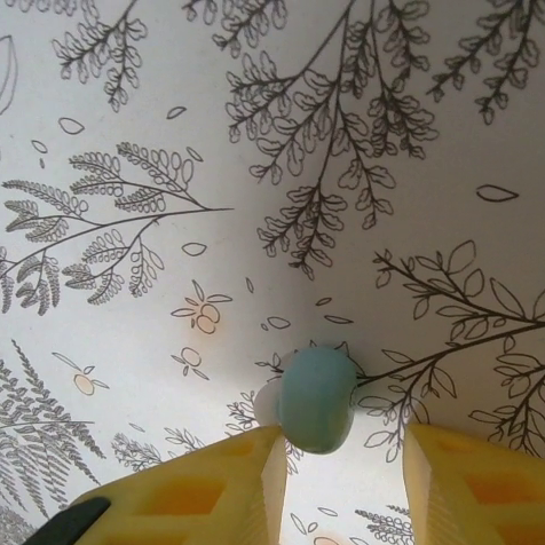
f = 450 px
**Question:** What would you say the width of the little blue earbud at 316,401 is? I need it in m.
**Answer:** 0.015 m

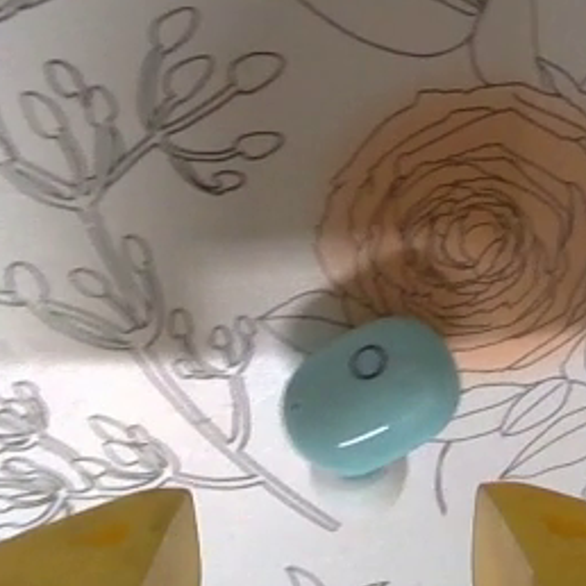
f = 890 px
**Question:** What would you say the width of the teal earbud at 371,400 is? I need it in m.
**Answer:** 0.022 m

